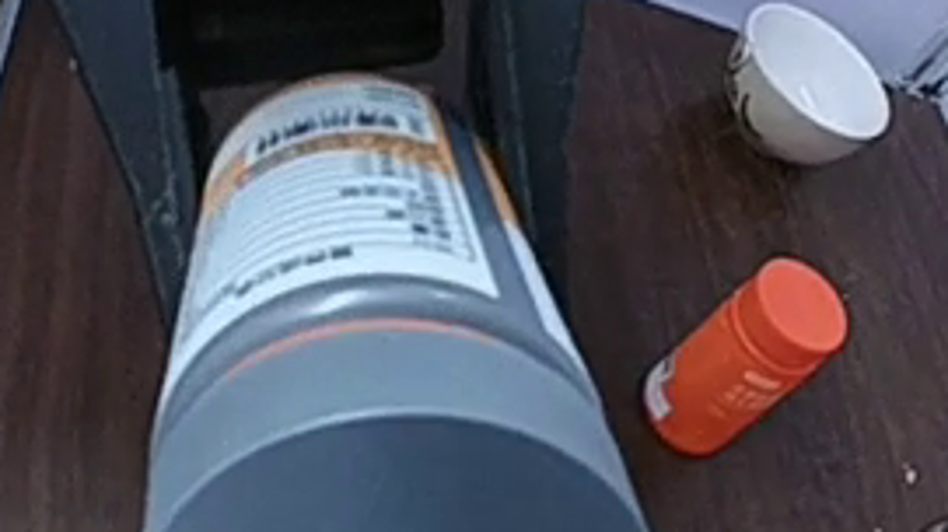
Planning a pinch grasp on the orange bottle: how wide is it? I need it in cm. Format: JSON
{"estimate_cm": 5.0}
